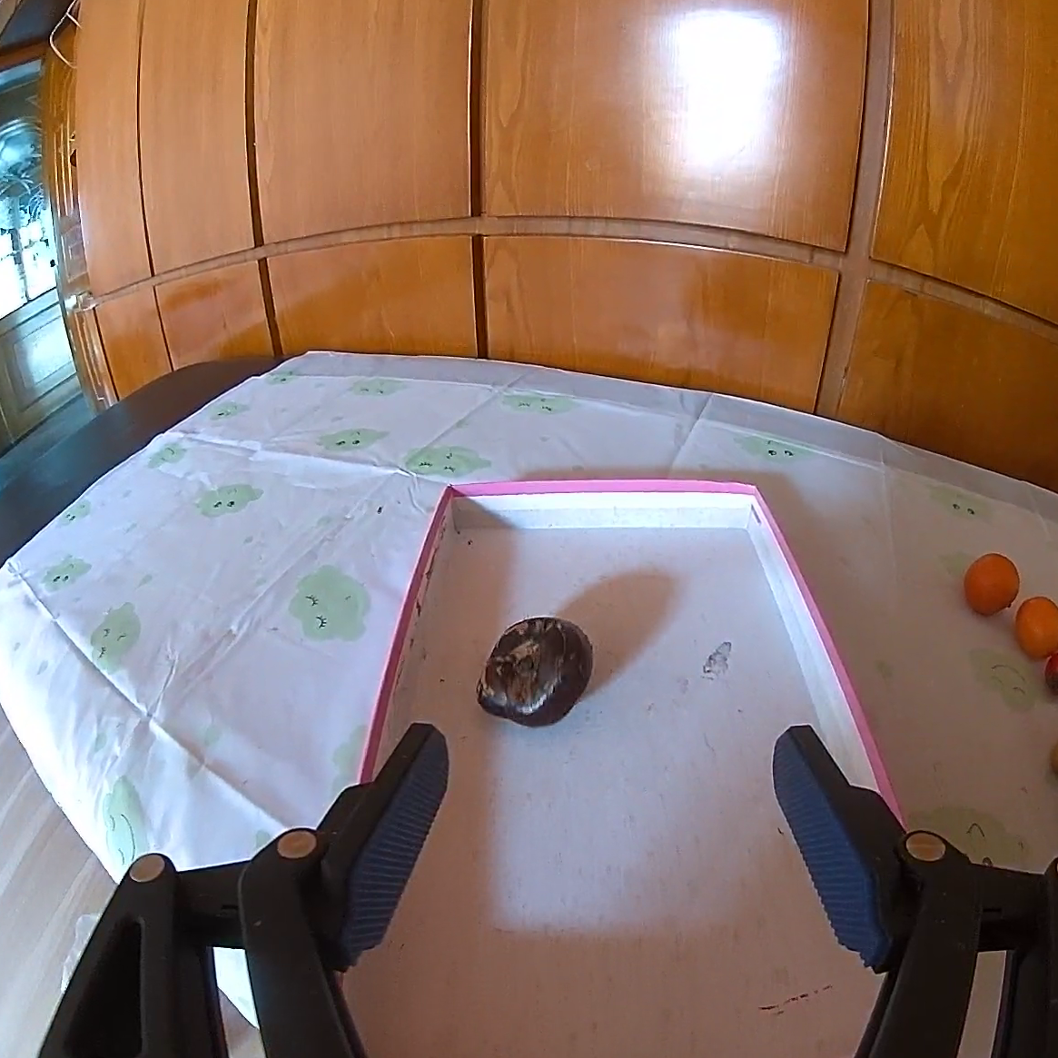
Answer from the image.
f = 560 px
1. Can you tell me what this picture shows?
A gripper with two black jaws and blue pads reaches over a shallow pink-rimmed box holding a single dark brown, rounded object, with some small orange fruits off to the right.
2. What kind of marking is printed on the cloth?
Green cloud-like shapes with little faces
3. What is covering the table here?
A pale printed tablecloth
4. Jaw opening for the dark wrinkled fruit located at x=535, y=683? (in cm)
4.1
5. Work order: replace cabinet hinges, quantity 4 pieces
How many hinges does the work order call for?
4 pieces
